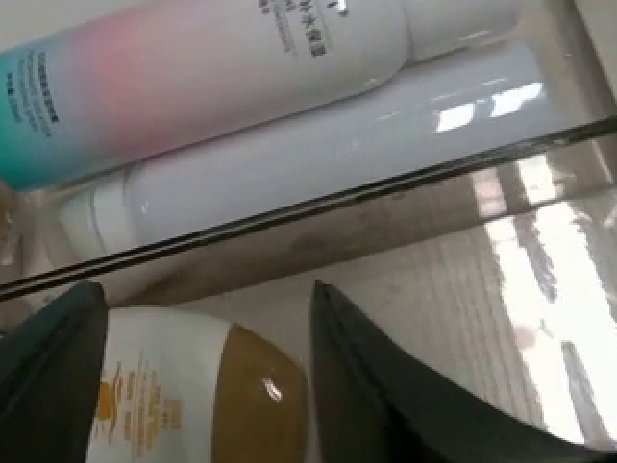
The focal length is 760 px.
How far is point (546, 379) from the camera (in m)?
0.231
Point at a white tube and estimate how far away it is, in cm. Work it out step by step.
Location: (479, 100)
Opposite edges: (59, 220), (542, 82)
Span in pixels = sqrt((542 - 59)^2 + (220 - 82)^2) = 502 px
Physical span ≈ 15.2 cm
Distance from the camera = focal length * physical span / span in pixels = 760 * 15.2 / 502 = 23.0 cm
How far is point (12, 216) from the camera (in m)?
0.277
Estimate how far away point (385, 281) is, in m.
0.251
